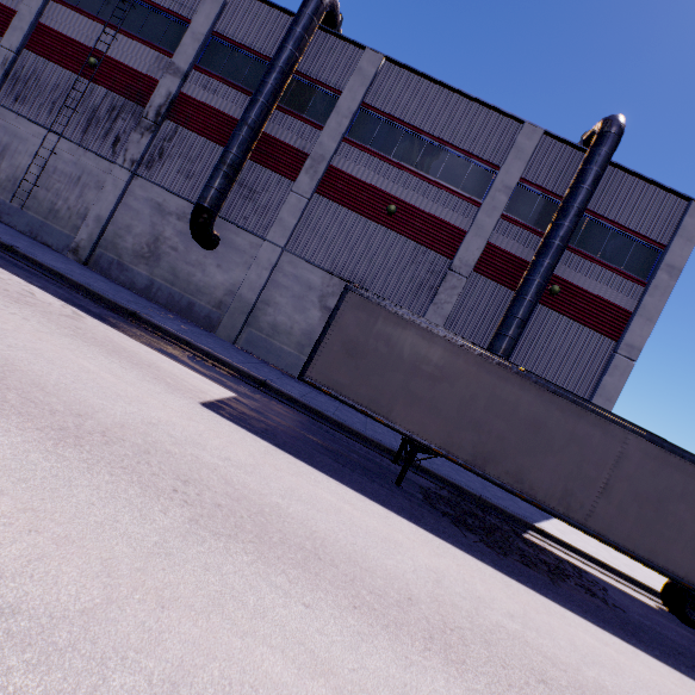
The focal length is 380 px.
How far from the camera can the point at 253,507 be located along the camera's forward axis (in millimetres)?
5146

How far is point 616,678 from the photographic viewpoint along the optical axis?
5561 millimetres

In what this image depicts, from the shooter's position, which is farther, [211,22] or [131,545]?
[211,22]

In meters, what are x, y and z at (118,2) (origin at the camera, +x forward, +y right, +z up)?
(18.13, -10.83, 16.34)

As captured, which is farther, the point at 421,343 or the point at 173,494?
the point at 421,343

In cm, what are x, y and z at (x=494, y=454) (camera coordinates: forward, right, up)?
(925, 358, -261)

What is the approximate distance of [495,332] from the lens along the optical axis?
606 inches

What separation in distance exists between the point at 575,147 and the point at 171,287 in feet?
63.6

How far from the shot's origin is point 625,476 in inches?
352

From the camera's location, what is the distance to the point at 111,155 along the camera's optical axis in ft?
59.6

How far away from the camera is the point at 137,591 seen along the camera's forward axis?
3047 mm

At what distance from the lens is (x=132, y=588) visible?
3057 mm

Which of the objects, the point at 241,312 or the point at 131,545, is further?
the point at 241,312

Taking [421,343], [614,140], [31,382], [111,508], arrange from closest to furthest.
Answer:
1. [111,508]
2. [31,382]
3. [421,343]
4. [614,140]

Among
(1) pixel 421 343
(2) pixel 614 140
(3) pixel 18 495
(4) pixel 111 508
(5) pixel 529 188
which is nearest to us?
(3) pixel 18 495

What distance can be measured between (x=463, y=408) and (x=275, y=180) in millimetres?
13849

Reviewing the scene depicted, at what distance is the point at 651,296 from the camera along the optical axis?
16.3 meters

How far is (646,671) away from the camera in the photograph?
631 centimetres

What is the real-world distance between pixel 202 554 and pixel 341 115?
18.6 m

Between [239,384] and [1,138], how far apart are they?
18726 millimetres

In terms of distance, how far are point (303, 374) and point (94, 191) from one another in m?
15.9

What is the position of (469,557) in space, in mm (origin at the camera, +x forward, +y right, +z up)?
(7302, 2337, -4017)

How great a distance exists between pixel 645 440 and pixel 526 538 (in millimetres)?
4322
